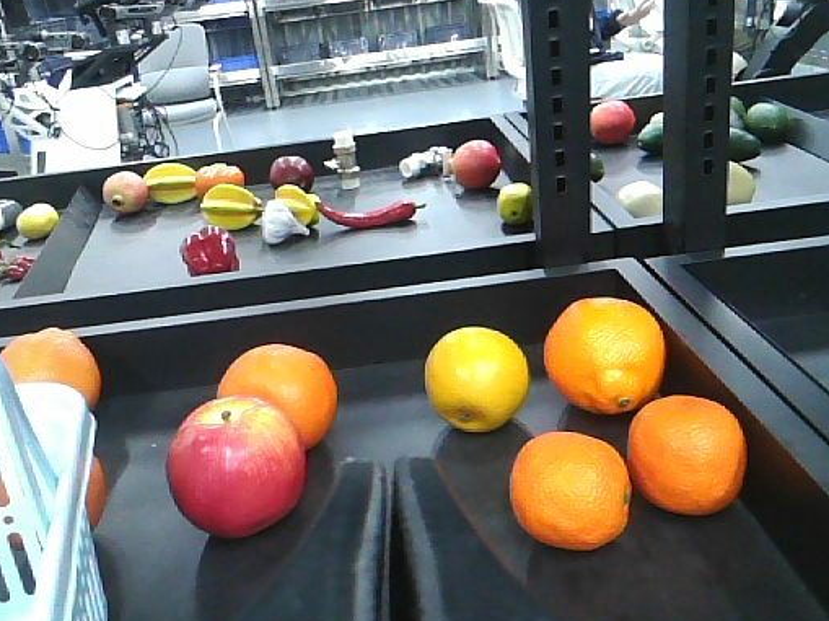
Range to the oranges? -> Approximately 48.0 centimetres
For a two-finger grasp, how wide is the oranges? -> Approximately 7.2 centimetres
